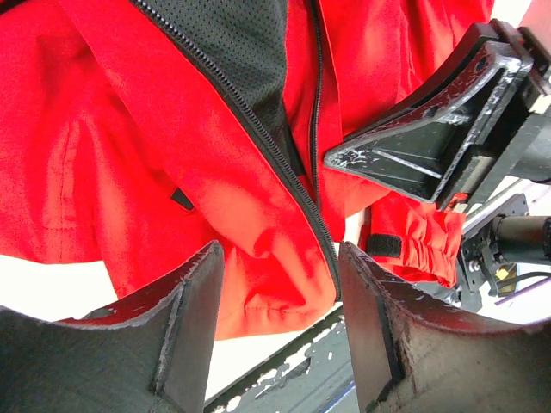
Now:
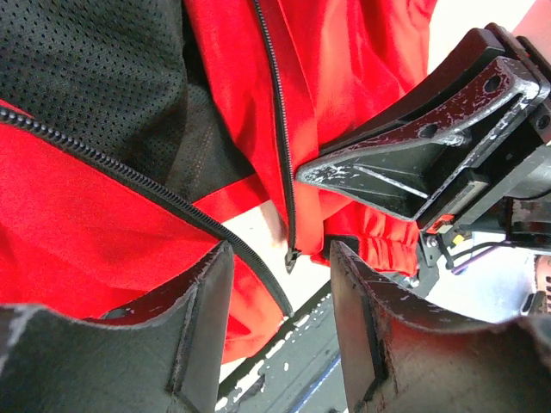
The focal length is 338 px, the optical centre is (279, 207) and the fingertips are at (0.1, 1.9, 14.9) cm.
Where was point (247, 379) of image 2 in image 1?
[295, 357]
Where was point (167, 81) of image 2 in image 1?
[274, 72]
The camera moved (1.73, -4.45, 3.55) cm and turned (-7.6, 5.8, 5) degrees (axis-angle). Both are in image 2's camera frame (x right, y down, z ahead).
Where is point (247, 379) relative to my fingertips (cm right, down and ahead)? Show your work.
Match in image 1: (295, 357)
Lens distortion: small
With the camera's turn undone = (295, 357) rotated by (7.6, -5.8, -5) degrees = (271, 306)
Disparity in y = 306 - 379 = -73 px
Pixels from centre = 306 - 207 = 99 px
Depth = (focal length · move down - pixels from centre · move ahead) / disparity = (338 · (-4.45) - 99 · 3.55) / (-73) = (-1504.1 - 351.45) / (-73) = -1855.55 / (-73) = 25.4 cm
Right of the camera ≈ -2.5 cm
Down from the camera ≈ 13.1 cm
From the fingertips = (right, down, depth) - fingertips = (-2.5, 13.1, 25.4) - (0.1, 1.9, 14.9) = (-2.6, 11.2, 10.5) cm
Between the fingers? no
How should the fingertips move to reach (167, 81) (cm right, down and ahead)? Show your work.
Match in image 1: (274, 72)
Lens distortion: small
With the camera's turn undone = (274, 72) rotated by (7.6, -5.8, -5) degrees = (223, 18)
Disparity in y = 18 - 81 = -63 px
Pixels from centre = 18 - 207 = -189 px
Depth = (focal length · move down - pixels from centre · move ahead) / disparity = (338 · (-4.45) - (-189) · 3.55) / (-63) = (-1504.1 - (-670.95)) / (-63) = -833.15 / (-63) = 13.2 cm
Right of the camera = (x - centre x) · depth / focal length = (167 - 279) · 13.2 / 338 = -4.4 cm
Down from the camera = (y - centre y) · depth / focal length = (81 - 207) · 13.2 / 338 = -4.9 cm
From the fingertips = (right, down, depth) - fingertips = (-4.4, -4.9, 13.2) - (0.1, 1.9, 14.9) = (-4.5, -6.8, -1.7) cm
Between the fingers? no
